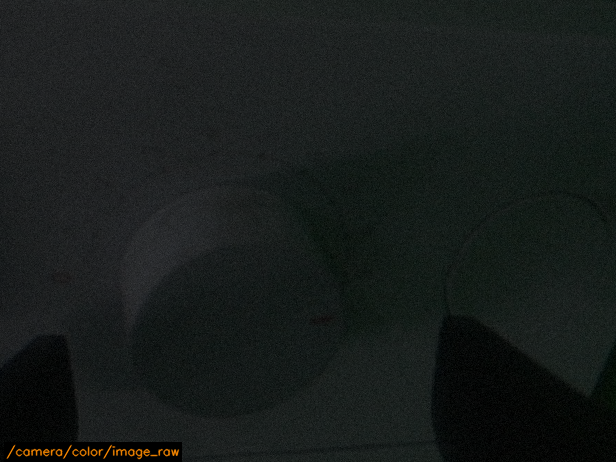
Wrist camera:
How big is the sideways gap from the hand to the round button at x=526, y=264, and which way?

Right by 2.2 in.

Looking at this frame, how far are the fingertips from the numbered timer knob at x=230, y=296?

0.8 in.

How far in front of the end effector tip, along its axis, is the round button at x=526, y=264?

0.7 in.

